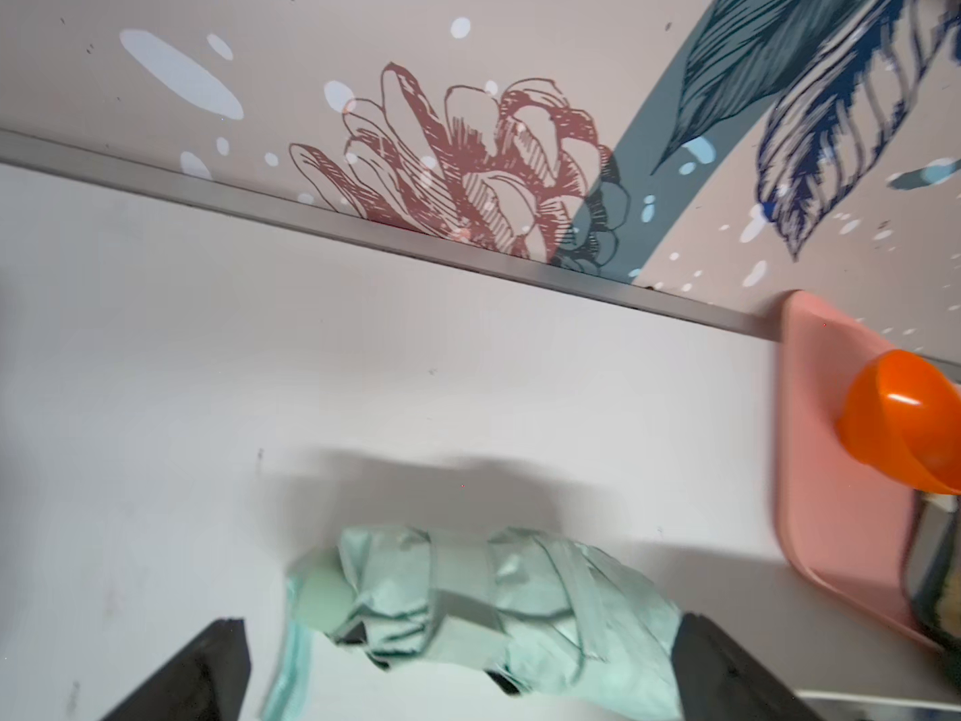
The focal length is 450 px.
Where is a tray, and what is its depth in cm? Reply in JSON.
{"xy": [845, 518], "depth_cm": 37.2}
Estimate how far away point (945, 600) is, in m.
0.366
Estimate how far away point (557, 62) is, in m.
0.275
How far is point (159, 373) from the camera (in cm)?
25.2
